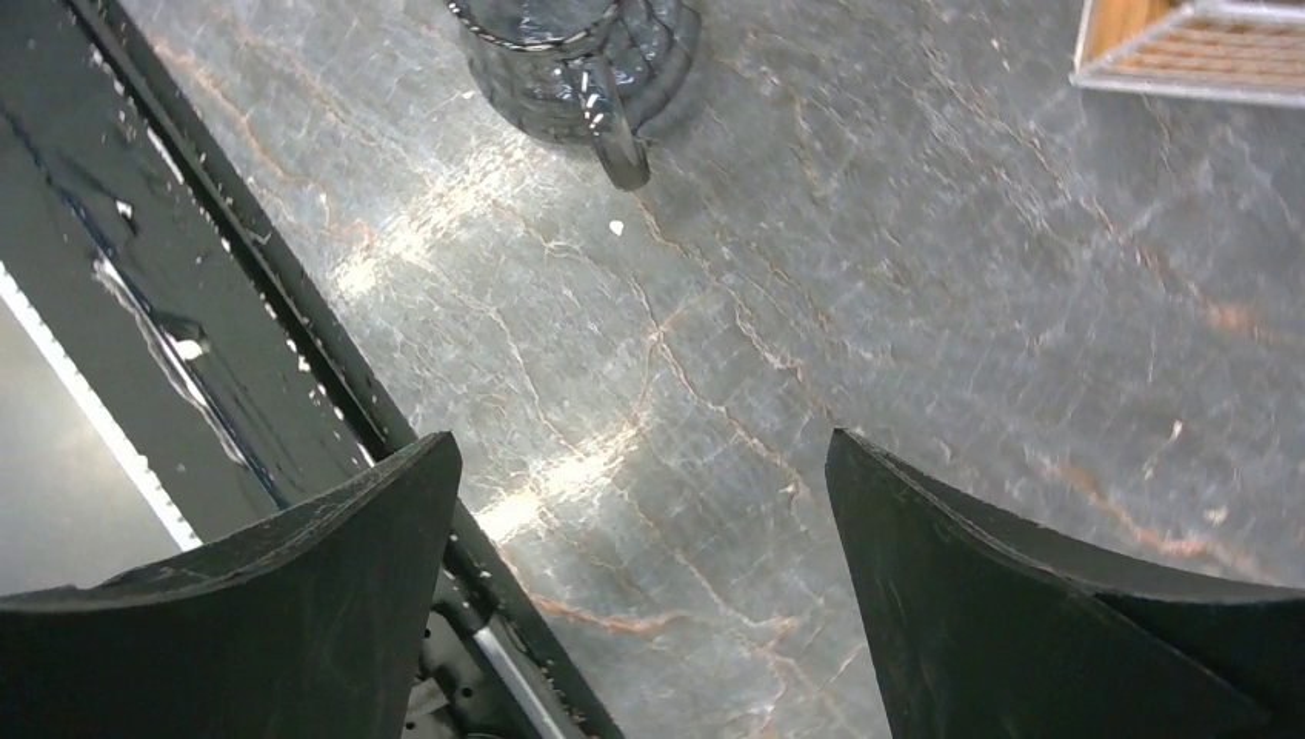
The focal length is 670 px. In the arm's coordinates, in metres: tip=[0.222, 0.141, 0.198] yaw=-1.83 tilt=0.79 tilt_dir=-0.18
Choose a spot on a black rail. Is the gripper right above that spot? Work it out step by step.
Black rail: pixel (233, 308)
Going straight down, the gripper lands at: (676, 369)
Offset right in the image ≈ -0.236 m
Offset up in the image ≈ 0.034 m
Image right, in the arm's axes = (cos(yaw), sin(yaw)) = (cos(-1.83), sin(-1.83)) = (-0.256, -0.967)
Image up, in the arm's axes = (-sin(yaw), cos(yaw)) = (0.967, -0.256)
Move = offset right * image right + offset up * image up = -0.236 * (-0.256, -0.967) + 0.034 * (0.967, -0.256) = (0.093, 0.220) m
Target = tip + move = (0.222, 0.141) + (0.093, 0.220) = (0.315, 0.361) m
Distance to move = sqrt(0.093^2 + 0.220^2) = 0.239 m
Lined up (within 0.02 m)? 0.239 >= 0.02, so no
